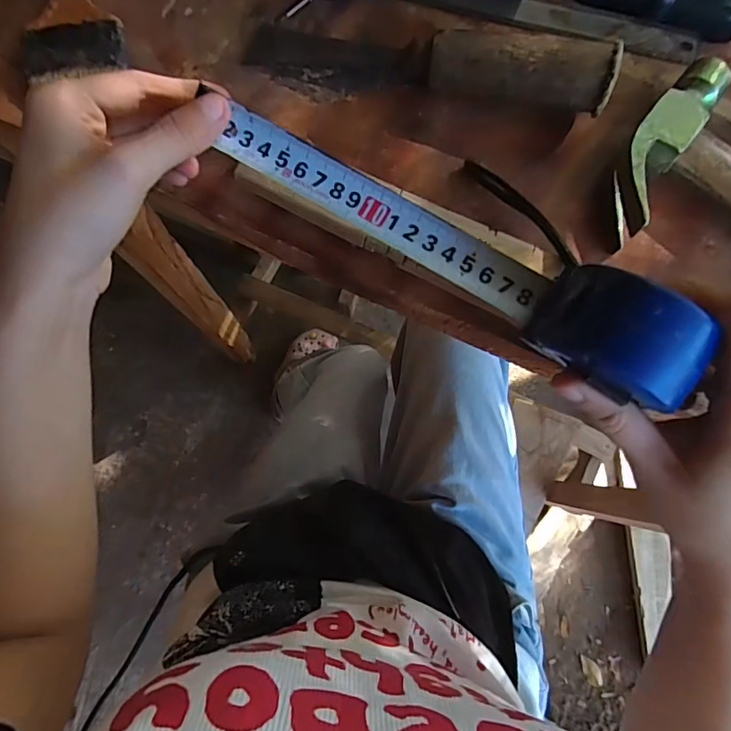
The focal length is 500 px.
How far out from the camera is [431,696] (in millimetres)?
207

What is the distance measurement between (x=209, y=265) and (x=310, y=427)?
599 mm

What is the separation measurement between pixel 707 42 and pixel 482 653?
0.424 m

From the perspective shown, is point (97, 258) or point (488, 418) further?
point (488, 418)

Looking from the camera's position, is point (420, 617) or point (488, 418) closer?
point (420, 617)

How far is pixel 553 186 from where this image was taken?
297 millimetres

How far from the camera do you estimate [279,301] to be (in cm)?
105.4

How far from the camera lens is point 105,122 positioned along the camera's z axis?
23.5 centimetres

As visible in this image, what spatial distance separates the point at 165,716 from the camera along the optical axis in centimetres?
16.8

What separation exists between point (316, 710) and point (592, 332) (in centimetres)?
17.2

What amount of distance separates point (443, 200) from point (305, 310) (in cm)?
77.1

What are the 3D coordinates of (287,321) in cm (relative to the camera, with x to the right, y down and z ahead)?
(-18.3, -10.3, 116.9)

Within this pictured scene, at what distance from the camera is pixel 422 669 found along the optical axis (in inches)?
9.51

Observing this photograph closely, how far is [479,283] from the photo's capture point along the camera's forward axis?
9.05 inches

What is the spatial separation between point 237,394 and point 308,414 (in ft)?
1.959

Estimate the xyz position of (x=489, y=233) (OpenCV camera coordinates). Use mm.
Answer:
(68, -72, 273)

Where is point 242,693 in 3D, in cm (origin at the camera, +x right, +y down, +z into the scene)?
(-4.4, 11.7, 17.8)

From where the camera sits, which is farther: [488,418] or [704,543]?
[488,418]

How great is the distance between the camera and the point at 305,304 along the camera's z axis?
1042 mm

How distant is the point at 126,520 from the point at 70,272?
3.402ft

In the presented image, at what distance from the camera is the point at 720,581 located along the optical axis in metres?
0.211

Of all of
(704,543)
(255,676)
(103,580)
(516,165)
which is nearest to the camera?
(255,676)

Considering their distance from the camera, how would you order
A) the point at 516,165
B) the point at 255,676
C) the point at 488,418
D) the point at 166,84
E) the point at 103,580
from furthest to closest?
the point at 103,580 > the point at 488,418 > the point at 516,165 > the point at 166,84 > the point at 255,676
